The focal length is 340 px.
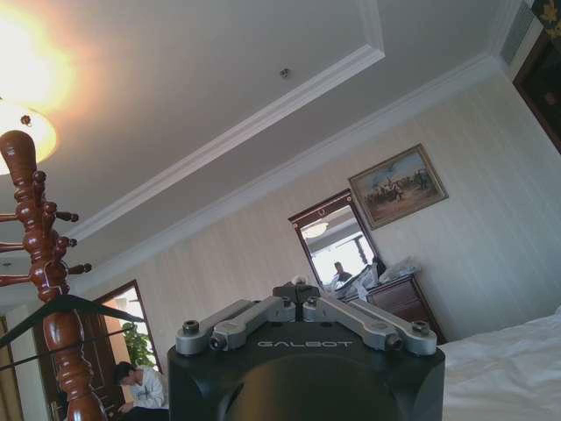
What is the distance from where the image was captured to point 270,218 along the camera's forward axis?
4024 mm

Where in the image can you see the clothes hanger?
(74, 303)

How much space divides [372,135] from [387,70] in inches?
32.80

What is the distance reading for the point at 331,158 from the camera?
150.21 inches

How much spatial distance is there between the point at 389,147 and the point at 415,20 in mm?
1350

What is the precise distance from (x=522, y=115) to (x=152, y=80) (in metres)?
3.234

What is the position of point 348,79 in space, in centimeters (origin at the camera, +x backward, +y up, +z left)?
(-283.9, 111.2, -59.9)

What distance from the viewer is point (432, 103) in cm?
347.2

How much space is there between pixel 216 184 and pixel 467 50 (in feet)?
9.117

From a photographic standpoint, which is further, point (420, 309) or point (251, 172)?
point (251, 172)

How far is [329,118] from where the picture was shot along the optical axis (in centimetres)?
334.9

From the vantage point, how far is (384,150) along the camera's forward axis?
11.845 feet

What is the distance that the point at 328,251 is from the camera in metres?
3.686

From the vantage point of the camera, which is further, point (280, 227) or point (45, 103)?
point (280, 227)

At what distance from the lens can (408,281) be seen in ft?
9.659

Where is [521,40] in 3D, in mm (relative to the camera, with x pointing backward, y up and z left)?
(-2800, 1422, -2017)

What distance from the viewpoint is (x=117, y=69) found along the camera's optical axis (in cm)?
200.1

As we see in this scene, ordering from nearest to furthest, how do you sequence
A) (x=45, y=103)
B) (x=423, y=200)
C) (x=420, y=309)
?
(x=45, y=103)
(x=420, y=309)
(x=423, y=200)
